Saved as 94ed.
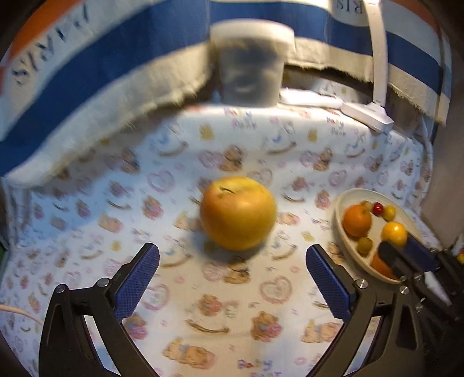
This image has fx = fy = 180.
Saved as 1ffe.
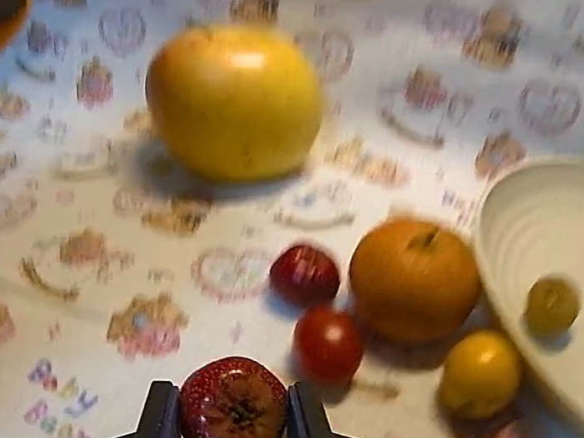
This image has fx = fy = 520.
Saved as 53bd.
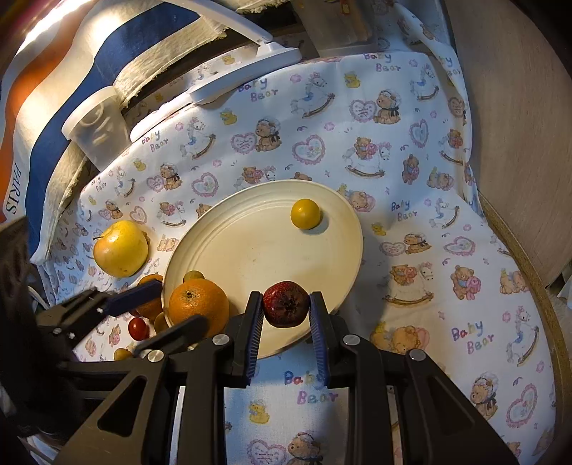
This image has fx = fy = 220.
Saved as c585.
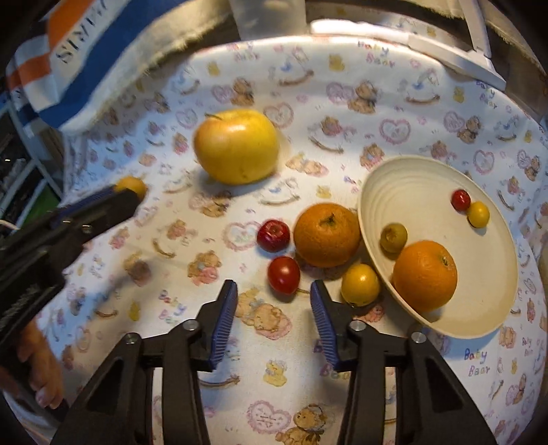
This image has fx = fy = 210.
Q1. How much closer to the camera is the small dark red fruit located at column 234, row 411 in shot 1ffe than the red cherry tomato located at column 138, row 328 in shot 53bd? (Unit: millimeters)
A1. 70mm

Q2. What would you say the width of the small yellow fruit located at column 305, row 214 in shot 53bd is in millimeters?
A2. 31mm

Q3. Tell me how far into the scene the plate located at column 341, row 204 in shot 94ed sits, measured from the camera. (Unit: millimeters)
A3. 244mm

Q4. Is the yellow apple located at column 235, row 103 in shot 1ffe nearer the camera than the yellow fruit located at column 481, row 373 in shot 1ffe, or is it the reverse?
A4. the yellow fruit

